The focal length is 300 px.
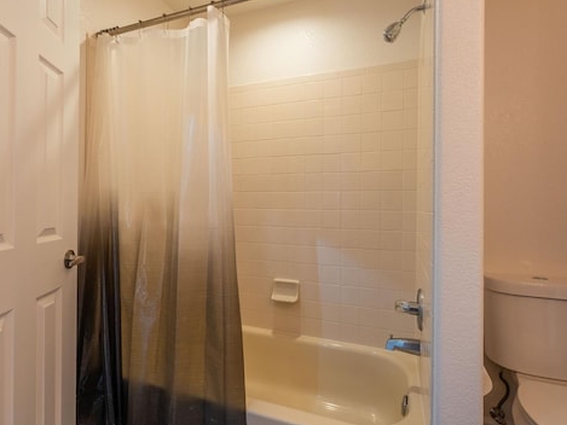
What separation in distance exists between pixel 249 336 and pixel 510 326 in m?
1.31

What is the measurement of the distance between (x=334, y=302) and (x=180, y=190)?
105cm

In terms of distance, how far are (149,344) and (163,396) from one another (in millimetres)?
220

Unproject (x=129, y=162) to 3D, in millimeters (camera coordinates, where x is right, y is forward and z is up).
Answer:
(-673, 1296, 220)

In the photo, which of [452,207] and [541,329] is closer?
[452,207]

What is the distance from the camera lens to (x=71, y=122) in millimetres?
1071

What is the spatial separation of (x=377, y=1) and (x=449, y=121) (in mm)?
1307

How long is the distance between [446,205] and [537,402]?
973 millimetres

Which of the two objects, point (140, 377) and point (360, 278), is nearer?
point (140, 377)

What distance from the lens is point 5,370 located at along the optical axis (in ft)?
2.63

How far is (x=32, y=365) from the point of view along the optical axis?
0.89 m

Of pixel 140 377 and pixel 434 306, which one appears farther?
pixel 140 377

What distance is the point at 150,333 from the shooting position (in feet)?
4.00

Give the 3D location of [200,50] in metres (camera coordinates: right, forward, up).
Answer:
(-0.35, 1.24, 0.68)

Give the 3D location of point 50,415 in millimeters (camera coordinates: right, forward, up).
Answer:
(-774, 991, -673)

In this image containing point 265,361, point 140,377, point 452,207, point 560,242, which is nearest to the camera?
point 452,207

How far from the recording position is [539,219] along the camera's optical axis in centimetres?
146

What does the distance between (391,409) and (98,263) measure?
1516mm

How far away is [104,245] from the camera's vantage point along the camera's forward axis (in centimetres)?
132

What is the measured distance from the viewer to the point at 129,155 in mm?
1297

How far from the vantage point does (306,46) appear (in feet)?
5.73

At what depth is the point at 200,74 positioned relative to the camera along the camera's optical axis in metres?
1.23

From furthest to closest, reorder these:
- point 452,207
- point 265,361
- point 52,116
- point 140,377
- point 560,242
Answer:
point 265,361
point 560,242
point 140,377
point 52,116
point 452,207
